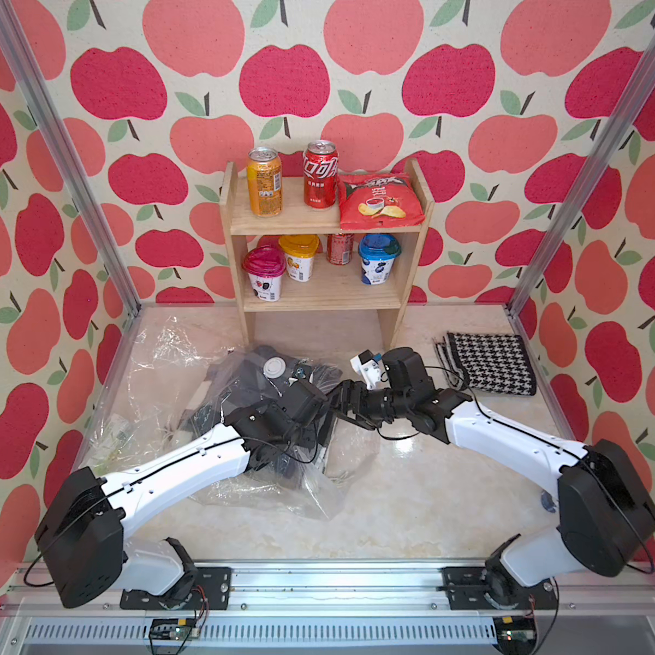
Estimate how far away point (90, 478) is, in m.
0.446
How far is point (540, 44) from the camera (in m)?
0.771
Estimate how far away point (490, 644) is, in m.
0.706
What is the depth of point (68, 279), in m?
0.941
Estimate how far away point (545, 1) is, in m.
0.730
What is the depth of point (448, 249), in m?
1.133
